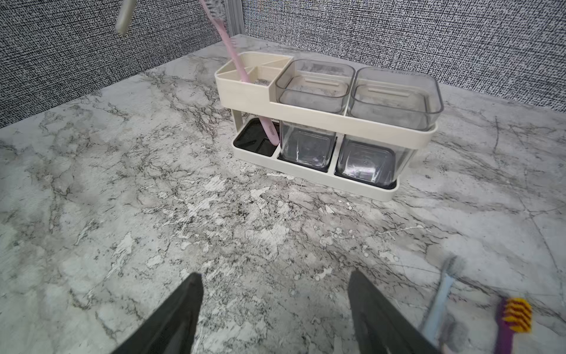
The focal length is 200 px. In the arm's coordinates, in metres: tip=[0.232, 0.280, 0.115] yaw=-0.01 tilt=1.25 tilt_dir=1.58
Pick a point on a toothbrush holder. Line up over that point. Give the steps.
Toothbrush holder: at (305, 111)
Going straight down, the gripper lands at: (282, 327)
Gap right in the picture ≈ 0.029 m
Gap up in the picture ≈ 0.150 m
Picture right, in the arm's axes = (cos(yaw), sin(yaw)) = (cos(-0.01), sin(-0.01)) = (1.000, -0.010)
Picture up, in the arm's axes = (-sin(yaw), cos(yaw)) = (0.010, 1.000)
Move = gap right × picture right + gap up × picture up = 0.029 × (1.000, -0.010) + 0.150 × (0.010, 1.000) = (0.031, 0.150) m
New position = tip + move = (0.232, 0.280) + (0.031, 0.150) = (0.263, 0.430) m
Length of the move = √(0.031² + 0.150²) = 0.153 m
Lined up before the move (within 0.02 m)? 0.153 ≥ 0.02, so no
